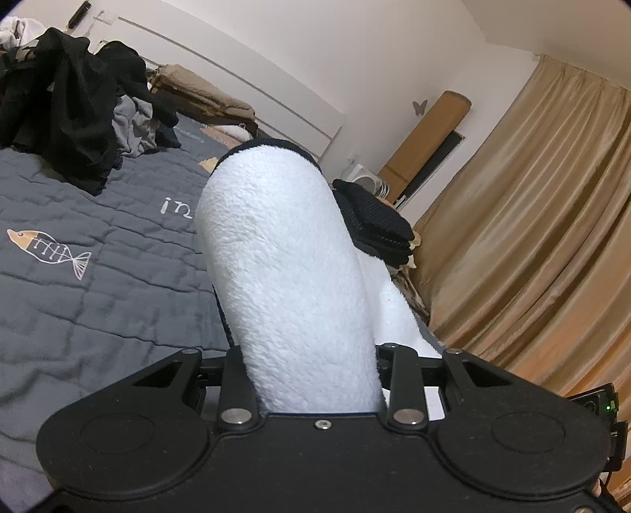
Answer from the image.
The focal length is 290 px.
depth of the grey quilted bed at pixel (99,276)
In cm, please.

29.8 centimeters

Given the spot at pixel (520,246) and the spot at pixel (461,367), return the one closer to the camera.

The spot at pixel (461,367)

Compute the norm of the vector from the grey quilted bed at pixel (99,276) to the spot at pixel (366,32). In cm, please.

212.3 centimeters

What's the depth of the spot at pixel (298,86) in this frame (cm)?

166.2 centimeters

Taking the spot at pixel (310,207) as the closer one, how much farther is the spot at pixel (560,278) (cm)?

96.3 centimeters

